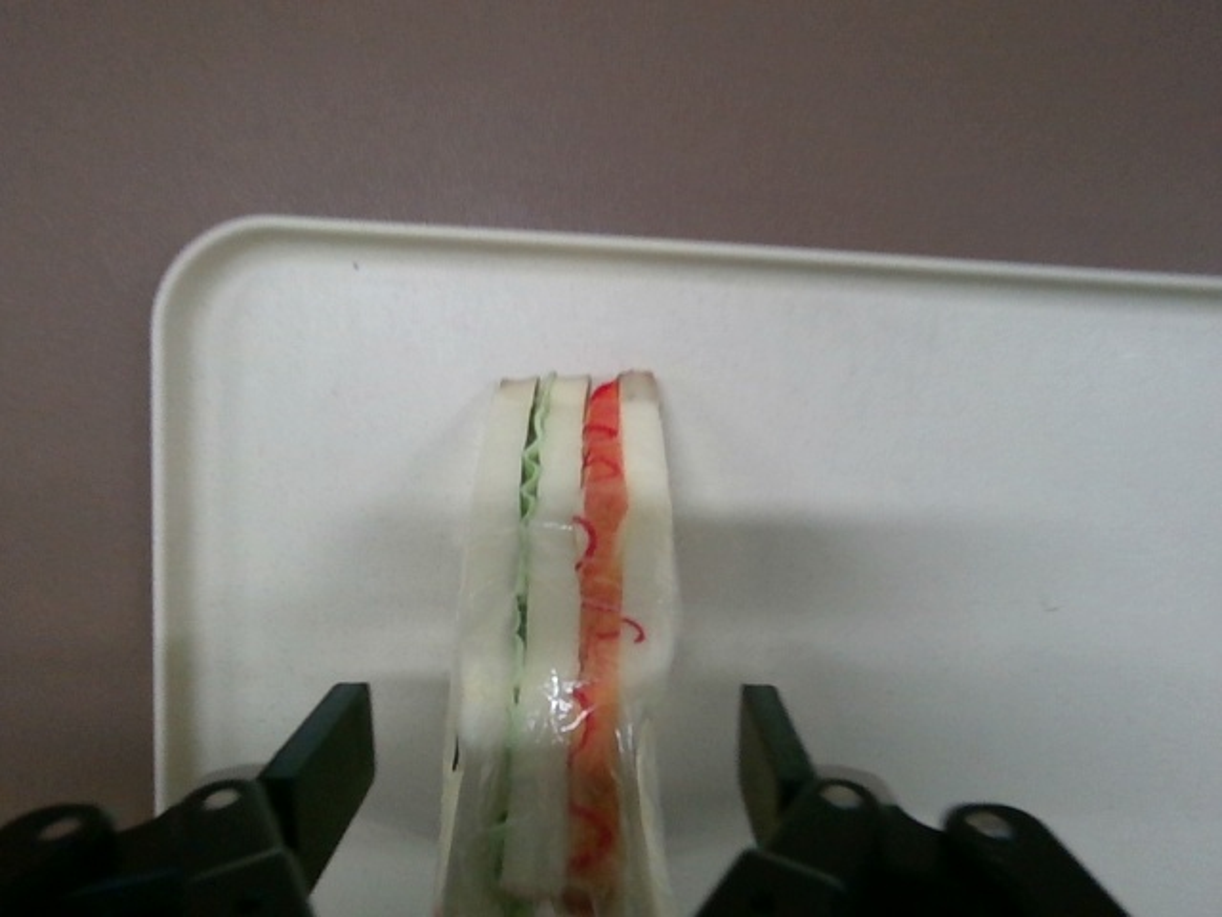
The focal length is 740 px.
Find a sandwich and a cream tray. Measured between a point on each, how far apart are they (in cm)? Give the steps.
Sandwich: pixel (575, 612), depth ≈ 16.6 cm
Cream tray: pixel (955, 461), depth ≈ 23.7 cm
Gap across the image ≈ 12.3 cm
Depth gap = 23.7 − 16.6 = 7.1 cm
Distance = √(gap across the image² + depth gap²) = √(12.3² + 7.1²) = 14.2 cm
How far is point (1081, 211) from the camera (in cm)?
23.3
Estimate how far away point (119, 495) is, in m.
0.22
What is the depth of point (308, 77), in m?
0.22
